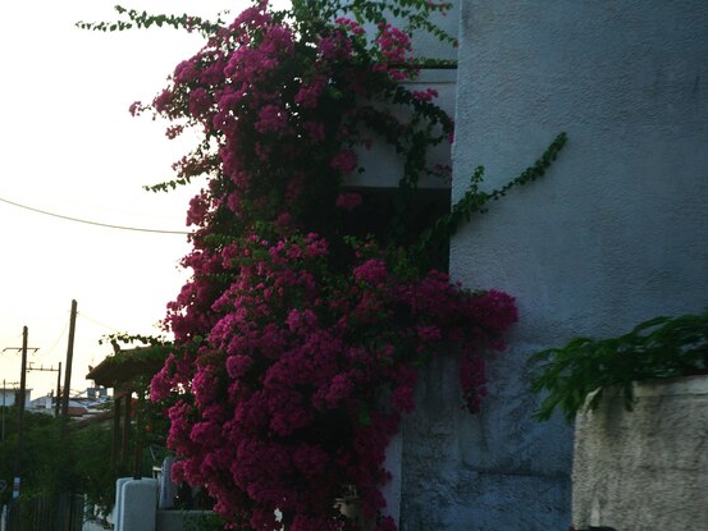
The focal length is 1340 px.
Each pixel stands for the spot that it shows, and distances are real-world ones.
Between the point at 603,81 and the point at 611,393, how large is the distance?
193 inches

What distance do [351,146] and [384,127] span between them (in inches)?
12.6

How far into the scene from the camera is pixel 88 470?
34.0m

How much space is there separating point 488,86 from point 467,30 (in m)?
0.48

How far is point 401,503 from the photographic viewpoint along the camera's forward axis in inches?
390

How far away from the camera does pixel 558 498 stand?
31.6 feet

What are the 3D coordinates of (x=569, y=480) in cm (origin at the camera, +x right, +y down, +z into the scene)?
(154, 154, 962)

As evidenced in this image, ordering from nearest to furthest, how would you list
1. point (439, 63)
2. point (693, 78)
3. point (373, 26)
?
point (693, 78) < point (439, 63) < point (373, 26)

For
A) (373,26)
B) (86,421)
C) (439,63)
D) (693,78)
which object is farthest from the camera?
(86,421)

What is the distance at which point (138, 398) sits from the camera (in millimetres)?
14090

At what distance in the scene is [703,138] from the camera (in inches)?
380

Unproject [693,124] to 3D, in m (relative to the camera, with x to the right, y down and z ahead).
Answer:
(2.44, -1.01, 9.68)

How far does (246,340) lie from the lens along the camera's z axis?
964cm

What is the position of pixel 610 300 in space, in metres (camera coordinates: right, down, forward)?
(1.84, 0.25, 9.67)

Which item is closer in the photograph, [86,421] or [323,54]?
[323,54]

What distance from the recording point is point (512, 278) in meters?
9.88

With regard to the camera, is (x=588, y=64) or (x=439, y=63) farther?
(x=439, y=63)

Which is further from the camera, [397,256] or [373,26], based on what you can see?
[373,26]

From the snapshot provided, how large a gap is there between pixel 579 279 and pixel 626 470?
4.65m

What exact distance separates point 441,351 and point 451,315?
0.46 meters

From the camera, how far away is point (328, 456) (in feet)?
31.8

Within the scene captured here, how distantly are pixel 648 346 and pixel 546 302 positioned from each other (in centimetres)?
431

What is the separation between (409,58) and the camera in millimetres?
11706
